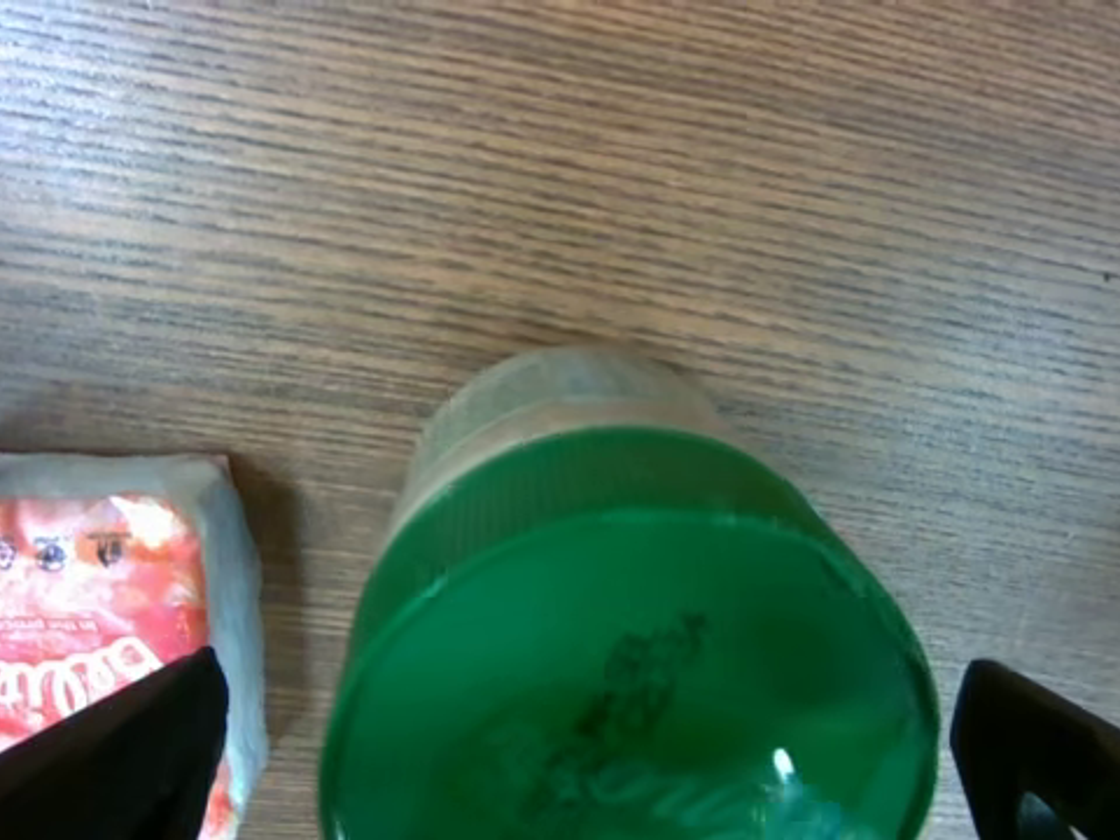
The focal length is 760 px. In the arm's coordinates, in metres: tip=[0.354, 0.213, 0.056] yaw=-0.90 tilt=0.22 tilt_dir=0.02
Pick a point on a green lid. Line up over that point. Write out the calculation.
Green lid: at (633, 631)
Going straight down, the gripper lands at: (587, 696)
Gap right in the image ≈ 0.002 m
Gap up in the image ≈ 0.020 m
Image right, in the arm's axes = (cos(yaw), sin(yaw)) = (cos(-0.90), sin(-0.90)) = (0.622, -0.783)
Image up, in the arm's axes = (-sin(yaw), cos(yaw)) = (0.783, 0.622)
Move = gap right × image right + gap up × image up = 0.002 × (0.622, -0.783) + 0.020 × (0.783, 0.622) = (0.017, 0.011) m
Target = tip + move = (0.354, 0.213) + (0.017, 0.011) = (0.371, 0.224) m
Distance to move = √(0.017² + 0.011²) = 0.02025 m
Lined up already (within 0.02 m)? 0.02025 ≥ 0.02, so no
